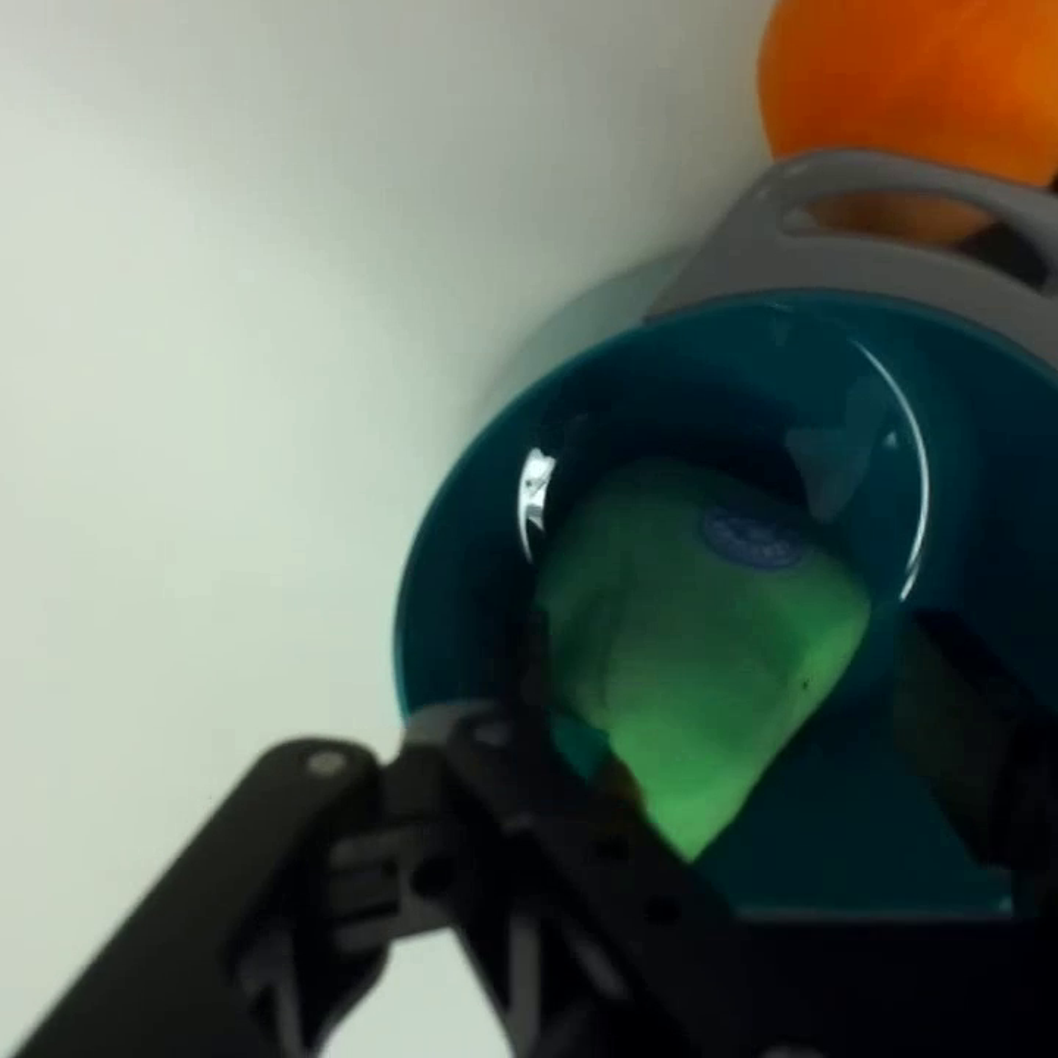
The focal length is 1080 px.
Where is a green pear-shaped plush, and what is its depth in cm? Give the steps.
Position in the image: (709, 617)
Opposite edges: (559, 529), (798, 731)
Size in pixels = √((798 − 559)² + (731 − 529)²) = 313 px
Actual size ≈ 5.8 cm
Distance from the camera = focal length × actual size / size in pixels = 1080 × 5.8 / 313 = 20.0 cm
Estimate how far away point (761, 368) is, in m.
0.221
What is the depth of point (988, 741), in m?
0.136
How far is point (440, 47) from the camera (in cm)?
21.3
